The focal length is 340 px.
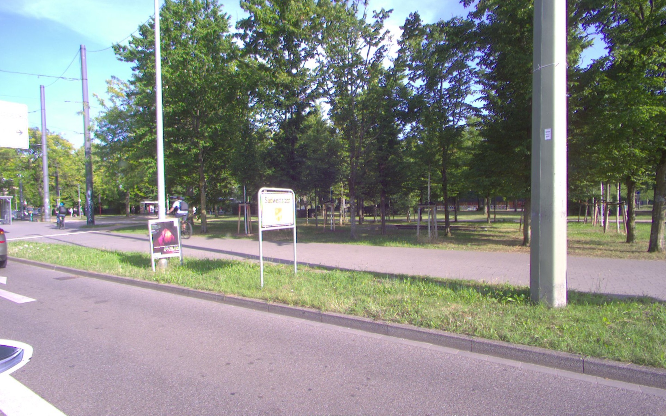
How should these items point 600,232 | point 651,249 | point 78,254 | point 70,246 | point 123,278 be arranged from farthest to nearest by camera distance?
point 600,232 > point 70,246 > point 78,254 > point 651,249 > point 123,278

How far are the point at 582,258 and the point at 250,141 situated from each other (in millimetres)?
13542

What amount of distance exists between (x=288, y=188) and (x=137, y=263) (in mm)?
7236

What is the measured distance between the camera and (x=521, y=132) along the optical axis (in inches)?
395

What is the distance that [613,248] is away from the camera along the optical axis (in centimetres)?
985

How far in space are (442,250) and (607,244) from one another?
18.7 ft

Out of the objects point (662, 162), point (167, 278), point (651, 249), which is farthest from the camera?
point (651, 249)

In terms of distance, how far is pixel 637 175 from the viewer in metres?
11.1

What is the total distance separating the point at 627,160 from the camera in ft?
30.6

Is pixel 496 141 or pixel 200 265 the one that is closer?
pixel 200 265

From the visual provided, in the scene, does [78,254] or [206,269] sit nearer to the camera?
[206,269]

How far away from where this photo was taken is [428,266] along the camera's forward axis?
748 cm

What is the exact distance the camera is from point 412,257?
344 inches

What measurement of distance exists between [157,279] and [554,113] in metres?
7.68

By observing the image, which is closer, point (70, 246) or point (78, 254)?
point (78, 254)

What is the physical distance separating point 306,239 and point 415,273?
22.9 feet

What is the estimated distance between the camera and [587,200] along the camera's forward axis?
8.59 m

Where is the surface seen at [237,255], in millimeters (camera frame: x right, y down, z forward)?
(-2762, 1138, 9782)

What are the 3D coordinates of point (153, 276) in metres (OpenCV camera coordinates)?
(-4.03, 1.33, 7.62)

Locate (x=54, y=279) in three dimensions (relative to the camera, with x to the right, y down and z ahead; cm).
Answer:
(-655, 149, 800)

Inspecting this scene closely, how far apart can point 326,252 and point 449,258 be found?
3.42 m

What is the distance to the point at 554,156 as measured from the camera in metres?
4.55

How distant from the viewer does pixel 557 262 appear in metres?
4.56
